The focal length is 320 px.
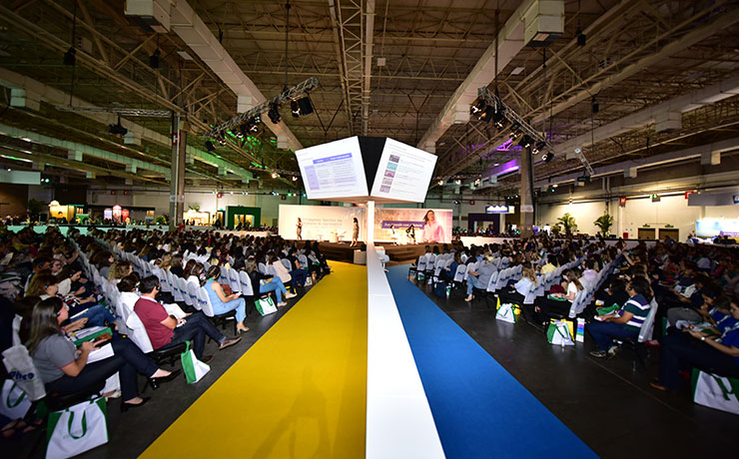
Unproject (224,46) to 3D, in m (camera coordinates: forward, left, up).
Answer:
(9.25, 4.26, 5.37)

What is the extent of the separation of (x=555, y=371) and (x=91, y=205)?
39531mm

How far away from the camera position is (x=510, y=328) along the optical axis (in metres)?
5.13

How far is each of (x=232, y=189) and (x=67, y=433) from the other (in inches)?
1321

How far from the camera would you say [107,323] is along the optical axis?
3.92 metres

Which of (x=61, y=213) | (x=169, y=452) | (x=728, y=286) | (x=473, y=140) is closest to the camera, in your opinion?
(x=169, y=452)

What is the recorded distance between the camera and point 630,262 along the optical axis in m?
7.12

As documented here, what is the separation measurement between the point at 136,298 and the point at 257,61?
891 centimetres

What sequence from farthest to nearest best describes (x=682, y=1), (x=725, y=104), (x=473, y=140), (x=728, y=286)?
1. (x=473, y=140)
2. (x=725, y=104)
3. (x=682, y=1)
4. (x=728, y=286)

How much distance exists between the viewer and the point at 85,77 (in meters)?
10.6

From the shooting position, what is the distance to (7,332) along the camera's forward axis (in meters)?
2.61

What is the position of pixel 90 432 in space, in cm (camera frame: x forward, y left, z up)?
(222, 197, -143)

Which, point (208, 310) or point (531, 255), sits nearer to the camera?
point (208, 310)

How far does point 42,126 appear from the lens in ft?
49.4

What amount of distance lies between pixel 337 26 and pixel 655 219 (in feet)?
75.9

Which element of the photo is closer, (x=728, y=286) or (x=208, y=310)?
(x=208, y=310)

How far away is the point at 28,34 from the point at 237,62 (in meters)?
4.68

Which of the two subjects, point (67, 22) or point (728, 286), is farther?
point (67, 22)

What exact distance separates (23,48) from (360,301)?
1147 cm

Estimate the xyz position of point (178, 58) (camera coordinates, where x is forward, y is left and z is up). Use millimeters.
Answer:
(9867, 5975, 5351)

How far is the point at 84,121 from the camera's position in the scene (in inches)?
557

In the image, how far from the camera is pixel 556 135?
1630cm

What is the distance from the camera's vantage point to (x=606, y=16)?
270 inches
